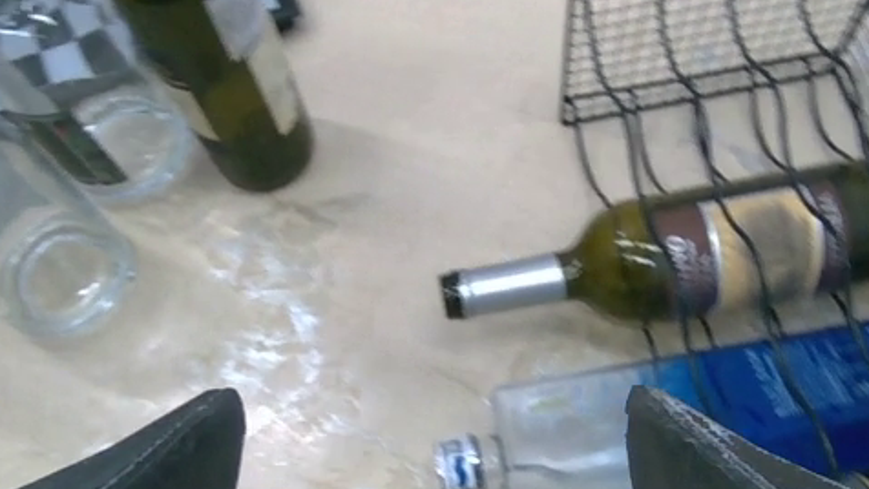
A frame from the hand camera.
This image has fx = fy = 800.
> would 60 centimetres of forward travel leave the gripper short of the paper label at x=236, y=6
(Y/N)
N
> In which direction and by how much should the end effector translate sideways to align with the paper label at x=236, y=6? (Unit: centimeters)
10.2 centimetres to the left
> How far is the bottle at x=607, y=274 laterally from where the fingertips are? (Unit: centimeters)
9.7 centimetres to the right
> Compute the distance along the gripper's forward axis from the finger tips to the bottle at x=607, y=274. (Unit: centimeters)
around 23.4 centimetres
